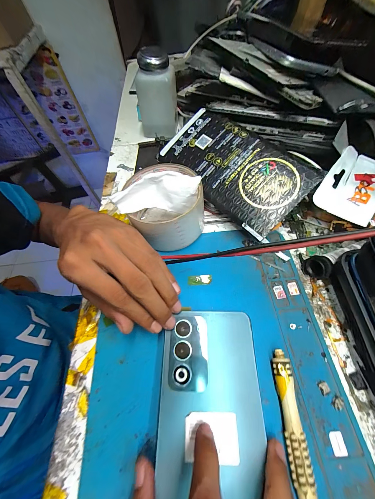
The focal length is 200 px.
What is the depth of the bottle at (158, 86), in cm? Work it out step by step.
Opposite edges: (152, 45), (159, 137)
Actual span ≈ 14.0 cm
Span in pixels = √((159 − 152)² + (137 − 45)²) = 92 px
Distance from the camera = focal length × actual span ÷ span in pixels = 200 × 14.0 ÷ 92 = 30.4 cm
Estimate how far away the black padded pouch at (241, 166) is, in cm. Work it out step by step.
Opposite edges: (185, 123), (296, 206)
Actual span ≈ 15.3 cm
Span in pixels = √((296 − 185)² + (206 − 123)²) = 139 px
Distance from the camera = focal length × actual span ÷ span in pixels = 200 × 15.3 ÷ 139 = 22.0 cm
